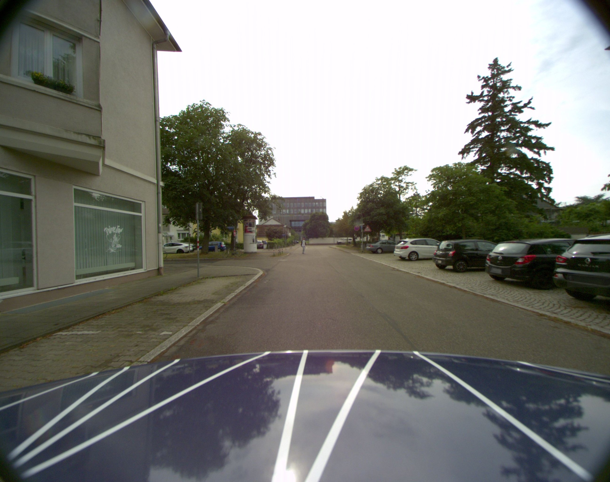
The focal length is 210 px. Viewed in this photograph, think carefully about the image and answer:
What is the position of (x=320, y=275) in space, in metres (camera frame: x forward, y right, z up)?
(9.86, 0.65, -1.48)

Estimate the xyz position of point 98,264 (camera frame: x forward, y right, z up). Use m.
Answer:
(6.81, -6.62, -0.66)

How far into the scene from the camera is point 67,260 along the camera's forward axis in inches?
220

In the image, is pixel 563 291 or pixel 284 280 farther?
pixel 284 280

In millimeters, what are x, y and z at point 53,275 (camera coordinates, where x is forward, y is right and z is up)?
(5299, -6245, -787)

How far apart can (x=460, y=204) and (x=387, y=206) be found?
874cm

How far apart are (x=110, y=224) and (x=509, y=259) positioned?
43.0ft

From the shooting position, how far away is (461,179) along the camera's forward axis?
1716 centimetres

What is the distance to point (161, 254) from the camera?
921cm

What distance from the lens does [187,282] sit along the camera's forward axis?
329 inches

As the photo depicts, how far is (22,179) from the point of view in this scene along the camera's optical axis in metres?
4.71

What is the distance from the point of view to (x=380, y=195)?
83.3 ft

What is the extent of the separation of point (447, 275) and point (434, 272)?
3.07 ft

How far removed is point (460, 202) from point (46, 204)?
67.3 feet

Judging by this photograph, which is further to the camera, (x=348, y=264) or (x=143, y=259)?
(x=348, y=264)

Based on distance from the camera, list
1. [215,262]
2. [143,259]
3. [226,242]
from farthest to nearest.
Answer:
[226,242]
[215,262]
[143,259]

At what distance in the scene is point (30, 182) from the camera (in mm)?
4860

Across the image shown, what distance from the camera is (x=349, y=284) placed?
7.86 metres

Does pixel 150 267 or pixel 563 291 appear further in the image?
pixel 150 267

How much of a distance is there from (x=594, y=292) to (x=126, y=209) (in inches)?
523

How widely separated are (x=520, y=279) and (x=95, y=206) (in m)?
13.3

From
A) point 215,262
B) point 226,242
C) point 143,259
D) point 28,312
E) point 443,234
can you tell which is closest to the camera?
point 28,312

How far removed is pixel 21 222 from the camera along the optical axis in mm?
4984
